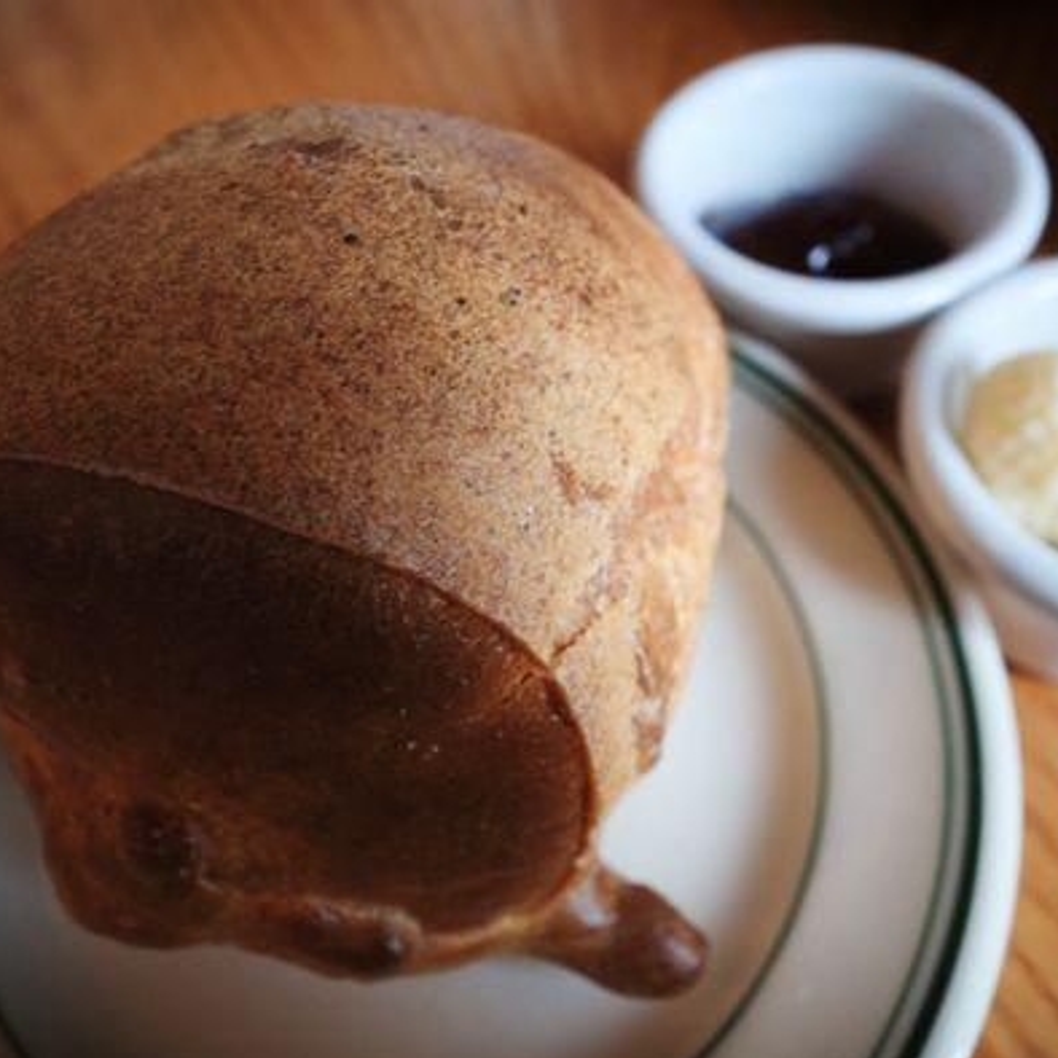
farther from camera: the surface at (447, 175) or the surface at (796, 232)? surface at (796, 232)
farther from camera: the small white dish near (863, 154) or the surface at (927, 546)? small white dish near (863, 154)
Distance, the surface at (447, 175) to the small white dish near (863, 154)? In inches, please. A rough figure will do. 4
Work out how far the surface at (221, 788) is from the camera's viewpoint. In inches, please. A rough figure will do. 7
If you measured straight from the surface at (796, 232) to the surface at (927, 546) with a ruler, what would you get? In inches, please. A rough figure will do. 3
